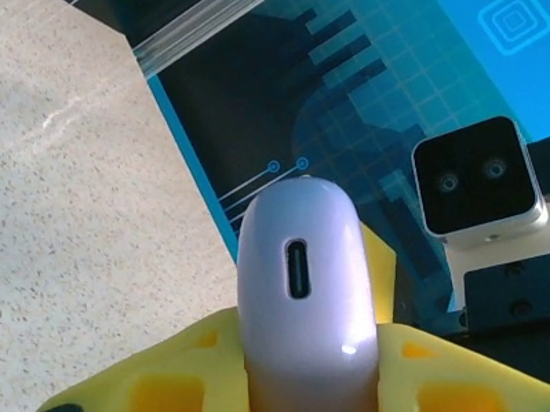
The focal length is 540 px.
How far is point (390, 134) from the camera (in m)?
0.734
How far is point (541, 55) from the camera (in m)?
0.690
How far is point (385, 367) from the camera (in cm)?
7.4
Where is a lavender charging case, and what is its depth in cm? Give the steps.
Location: (303, 334)
Opposite edges: (239, 326), (376, 330)
Apparent size = √((376 - 239)² + (330 - 326)²) = 137 px
True size ≈ 1.9 cm
Distance = focal length × true size / apparent size = 540 × 1.9 / 137 = 7.5 cm
